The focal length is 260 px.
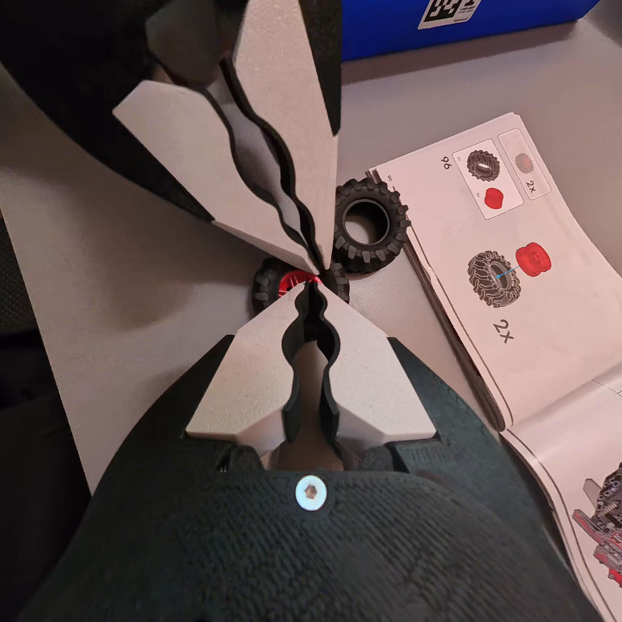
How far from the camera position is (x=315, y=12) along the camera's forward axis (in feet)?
0.253

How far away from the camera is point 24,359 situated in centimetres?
20.0

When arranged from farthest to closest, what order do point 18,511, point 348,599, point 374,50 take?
point 374,50, point 18,511, point 348,599

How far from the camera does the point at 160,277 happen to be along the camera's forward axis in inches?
6.46

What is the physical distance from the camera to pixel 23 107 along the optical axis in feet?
0.544

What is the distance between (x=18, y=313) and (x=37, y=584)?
16.6cm

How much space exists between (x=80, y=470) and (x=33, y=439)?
33 mm

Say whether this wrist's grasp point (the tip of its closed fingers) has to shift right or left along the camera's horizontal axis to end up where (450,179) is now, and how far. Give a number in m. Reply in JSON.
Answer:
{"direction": "right", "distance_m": 0.099}

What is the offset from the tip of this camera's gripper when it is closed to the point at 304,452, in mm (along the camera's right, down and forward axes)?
(-4, 102, 9)

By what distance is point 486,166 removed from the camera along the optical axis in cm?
19.0

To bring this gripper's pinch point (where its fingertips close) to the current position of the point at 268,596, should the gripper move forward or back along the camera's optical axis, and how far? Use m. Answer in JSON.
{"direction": "back", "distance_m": 0.114}

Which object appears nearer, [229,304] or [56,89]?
[56,89]

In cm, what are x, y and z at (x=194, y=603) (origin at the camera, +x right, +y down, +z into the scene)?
(-1.7, 4.2, 3.8)

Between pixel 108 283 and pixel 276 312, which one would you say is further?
pixel 108 283

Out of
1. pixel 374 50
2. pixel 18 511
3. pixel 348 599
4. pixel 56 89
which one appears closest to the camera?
pixel 348 599

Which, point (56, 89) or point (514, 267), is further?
point (514, 267)

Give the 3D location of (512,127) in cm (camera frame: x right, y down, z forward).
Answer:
(15.2, -13.8, 19.7)

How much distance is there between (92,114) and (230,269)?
100mm

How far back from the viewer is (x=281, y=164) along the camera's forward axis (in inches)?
4.30

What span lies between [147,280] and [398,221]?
15.8cm

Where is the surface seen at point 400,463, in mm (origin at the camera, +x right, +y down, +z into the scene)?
(20, 35, 59)

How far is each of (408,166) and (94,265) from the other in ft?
0.711

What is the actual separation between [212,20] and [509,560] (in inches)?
6.03

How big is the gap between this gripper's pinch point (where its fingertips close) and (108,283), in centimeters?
12.5

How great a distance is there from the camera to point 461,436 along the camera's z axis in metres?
0.063

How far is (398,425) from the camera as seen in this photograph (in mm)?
66

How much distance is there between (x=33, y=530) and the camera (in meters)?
0.148
